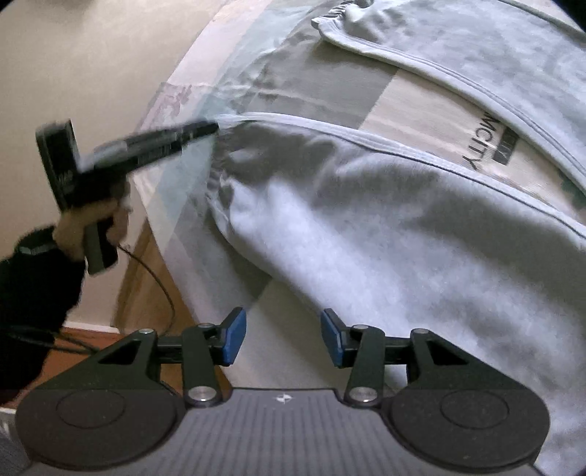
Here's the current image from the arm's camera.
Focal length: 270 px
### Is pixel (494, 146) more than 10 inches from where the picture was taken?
No

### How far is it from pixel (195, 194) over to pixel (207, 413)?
Approximately 14.7 inches

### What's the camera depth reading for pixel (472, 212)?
Approximately 5.9 inches

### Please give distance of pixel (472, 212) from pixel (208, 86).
Approximately 20.1 inches

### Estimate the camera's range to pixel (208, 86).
Approximately 17.8 inches

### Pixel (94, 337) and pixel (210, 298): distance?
Approximately 67.7 inches

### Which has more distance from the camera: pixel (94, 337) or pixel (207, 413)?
Pixel (94, 337)

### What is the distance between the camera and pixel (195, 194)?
Approximately 15.1 inches

